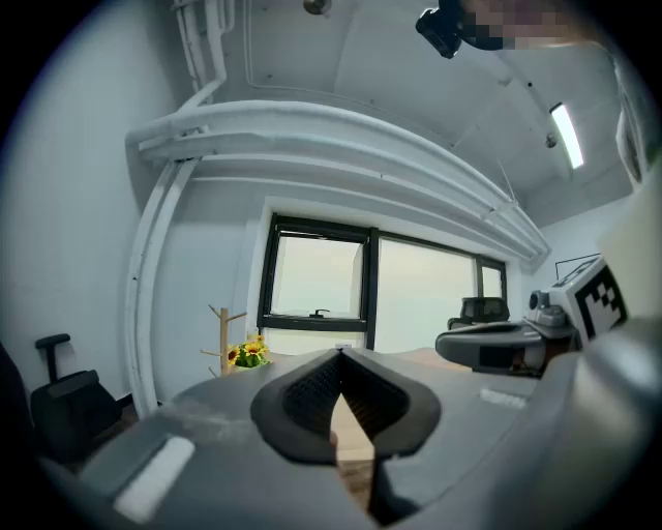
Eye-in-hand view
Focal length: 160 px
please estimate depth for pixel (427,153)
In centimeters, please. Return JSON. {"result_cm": 77.3}
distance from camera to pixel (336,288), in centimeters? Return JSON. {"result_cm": 136.3}
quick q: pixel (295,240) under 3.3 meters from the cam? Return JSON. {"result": true}
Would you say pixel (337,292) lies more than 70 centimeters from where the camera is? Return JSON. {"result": true}
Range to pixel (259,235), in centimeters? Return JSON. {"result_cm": 99.2}
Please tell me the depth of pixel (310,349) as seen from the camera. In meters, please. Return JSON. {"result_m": 1.209}
